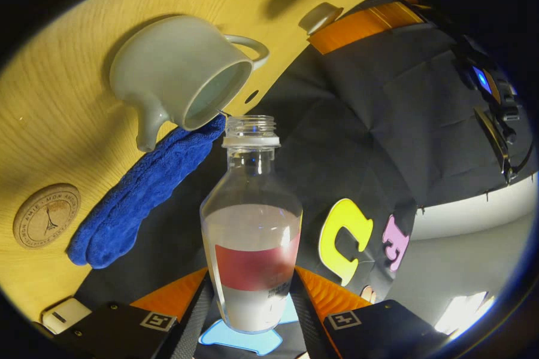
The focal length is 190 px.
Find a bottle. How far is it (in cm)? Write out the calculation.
Pixel: (250, 207)
Edge pixels: (201, 224), (300, 224)
Span in pixels = 300 − 201 = 99 px
Real span ≈ 5.0 cm
Distance = focal length × real span / span in pixels = 190 × 5.0 / 99 = 9.6 cm
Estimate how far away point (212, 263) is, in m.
0.101
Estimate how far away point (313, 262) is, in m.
0.625
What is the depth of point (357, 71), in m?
0.537
